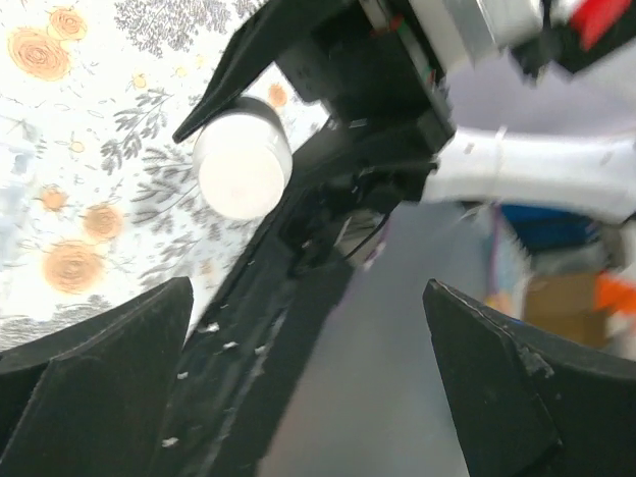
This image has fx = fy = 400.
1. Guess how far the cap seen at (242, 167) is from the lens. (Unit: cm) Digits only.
17.8
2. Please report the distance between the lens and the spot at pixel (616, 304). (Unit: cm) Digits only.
185.2
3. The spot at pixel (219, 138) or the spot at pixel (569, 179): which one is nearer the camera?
spot at pixel (219, 138)
